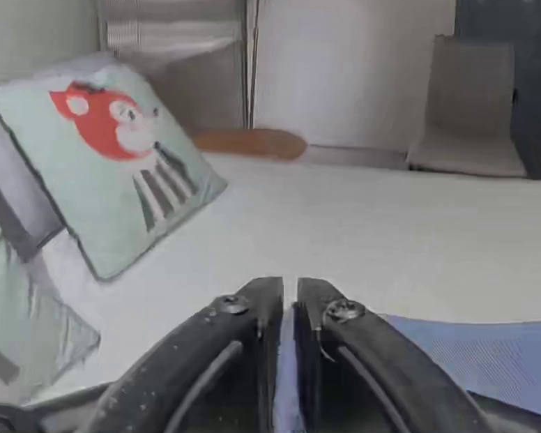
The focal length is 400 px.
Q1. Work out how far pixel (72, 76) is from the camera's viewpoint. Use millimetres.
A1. 724 millimetres

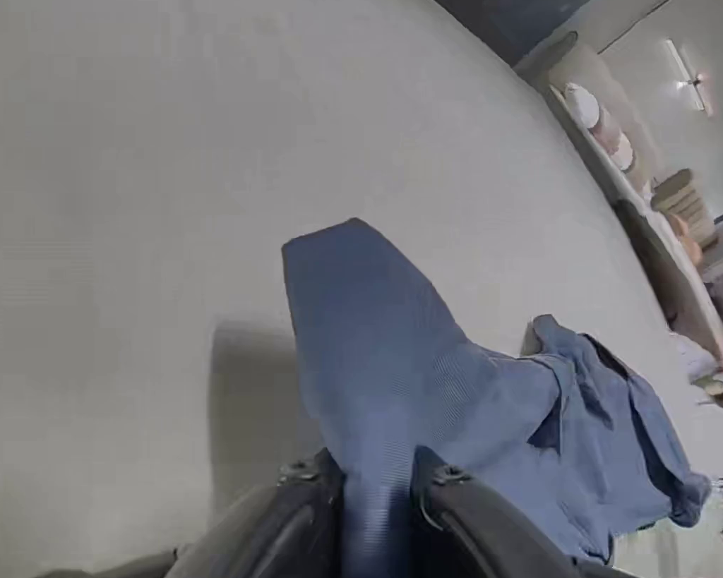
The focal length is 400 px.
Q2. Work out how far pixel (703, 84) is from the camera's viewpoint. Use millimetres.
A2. 2506 millimetres

